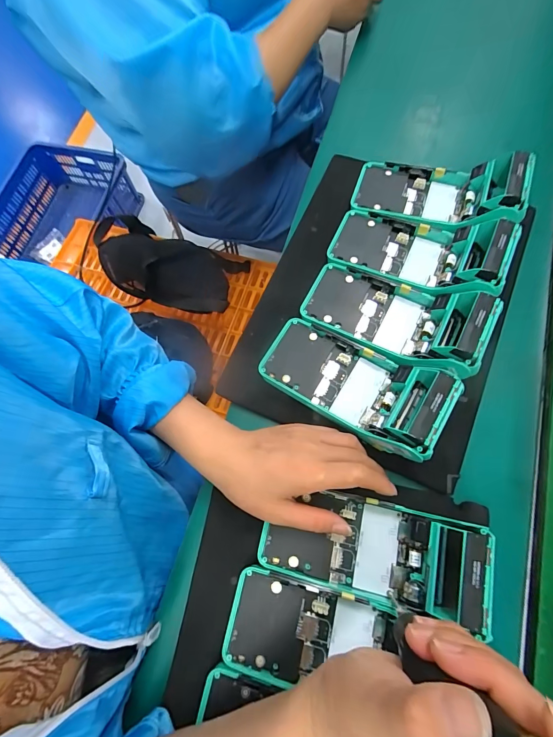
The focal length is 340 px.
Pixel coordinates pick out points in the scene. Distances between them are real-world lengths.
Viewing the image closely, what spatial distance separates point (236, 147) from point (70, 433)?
1.462ft

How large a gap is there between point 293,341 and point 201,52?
0.366m

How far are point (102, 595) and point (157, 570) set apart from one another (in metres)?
0.115

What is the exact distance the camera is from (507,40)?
87.0 centimetres

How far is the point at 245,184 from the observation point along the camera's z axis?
0.645 meters

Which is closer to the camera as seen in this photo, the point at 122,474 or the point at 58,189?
the point at 122,474

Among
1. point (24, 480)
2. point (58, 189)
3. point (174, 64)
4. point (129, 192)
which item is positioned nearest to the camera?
point (24, 480)

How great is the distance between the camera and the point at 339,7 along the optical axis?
0.475 metres

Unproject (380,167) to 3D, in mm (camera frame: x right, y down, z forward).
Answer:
(127, -245, 423)

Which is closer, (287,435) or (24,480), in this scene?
(24,480)

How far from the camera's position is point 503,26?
2.739 feet

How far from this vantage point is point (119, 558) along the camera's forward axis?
0.733 feet

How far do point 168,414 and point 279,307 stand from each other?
165mm

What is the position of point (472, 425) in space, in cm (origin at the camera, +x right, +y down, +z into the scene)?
(19.2, 5.7, 33.5)

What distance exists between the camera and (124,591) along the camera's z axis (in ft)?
0.731

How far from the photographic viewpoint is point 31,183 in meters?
1.399

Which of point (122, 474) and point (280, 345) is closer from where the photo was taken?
point (122, 474)

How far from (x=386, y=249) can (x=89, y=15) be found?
0.411m

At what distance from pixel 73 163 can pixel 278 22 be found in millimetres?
1205

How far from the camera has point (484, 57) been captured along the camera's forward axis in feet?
2.973

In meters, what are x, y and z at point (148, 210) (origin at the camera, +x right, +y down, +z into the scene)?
(-0.549, -0.673, 1.461)

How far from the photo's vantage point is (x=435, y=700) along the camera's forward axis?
0.119 metres

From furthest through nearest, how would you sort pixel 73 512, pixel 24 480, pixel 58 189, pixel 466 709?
pixel 58 189, pixel 73 512, pixel 24 480, pixel 466 709
